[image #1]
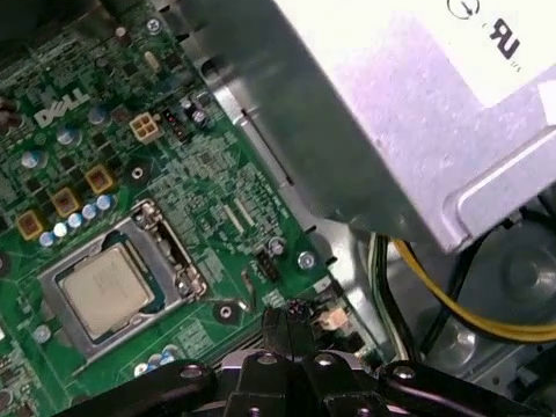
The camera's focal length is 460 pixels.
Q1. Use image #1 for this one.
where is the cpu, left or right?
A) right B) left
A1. B

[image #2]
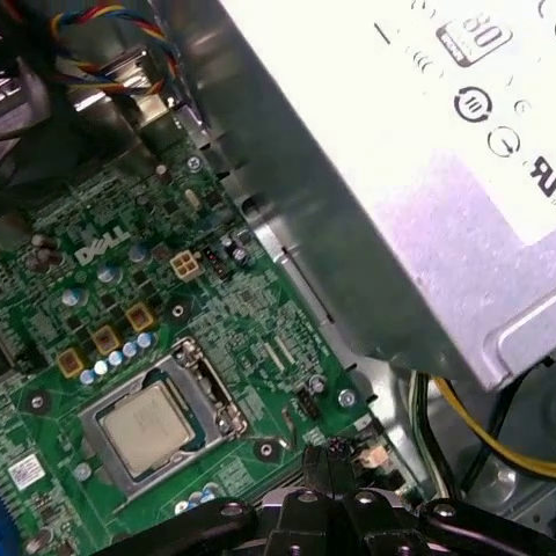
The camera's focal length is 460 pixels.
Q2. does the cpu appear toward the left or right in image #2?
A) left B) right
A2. A

